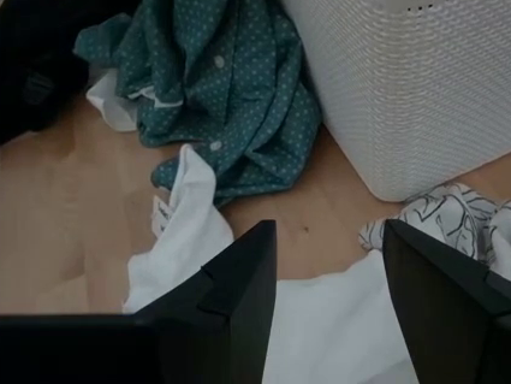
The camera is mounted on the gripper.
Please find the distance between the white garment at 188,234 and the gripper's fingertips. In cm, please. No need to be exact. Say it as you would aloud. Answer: twenty-one centimetres
